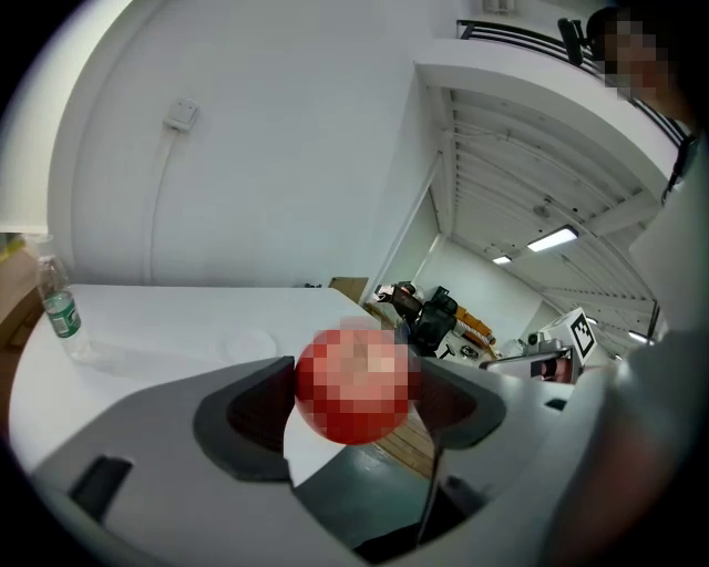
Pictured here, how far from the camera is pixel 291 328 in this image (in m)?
0.501

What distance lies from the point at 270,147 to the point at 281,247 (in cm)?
42.3

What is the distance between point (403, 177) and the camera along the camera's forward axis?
1259 mm

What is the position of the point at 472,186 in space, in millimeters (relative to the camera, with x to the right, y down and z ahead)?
(1892, -1529, 2136)

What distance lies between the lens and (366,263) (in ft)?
5.087

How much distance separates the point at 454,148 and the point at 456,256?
420.2 cm

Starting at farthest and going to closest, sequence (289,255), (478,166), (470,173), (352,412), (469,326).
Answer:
(469,326), (470,173), (478,166), (289,255), (352,412)

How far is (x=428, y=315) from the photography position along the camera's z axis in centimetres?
212.3

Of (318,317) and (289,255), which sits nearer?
(318,317)

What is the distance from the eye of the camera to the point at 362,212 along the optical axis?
43.01 inches

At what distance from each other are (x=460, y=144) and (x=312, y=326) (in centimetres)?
240.7

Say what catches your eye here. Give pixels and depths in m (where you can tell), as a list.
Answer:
- apple (355, 384): 0.073 m
- bottle (59, 311)

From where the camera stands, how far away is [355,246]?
1.252m

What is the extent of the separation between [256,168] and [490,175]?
2.661 m

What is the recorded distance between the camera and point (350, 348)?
0.272ft

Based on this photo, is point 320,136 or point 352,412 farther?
point 320,136

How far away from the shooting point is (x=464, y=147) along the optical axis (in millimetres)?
1441

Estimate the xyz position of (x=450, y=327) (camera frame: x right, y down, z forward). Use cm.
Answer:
(131.3, 62.1, 206.3)
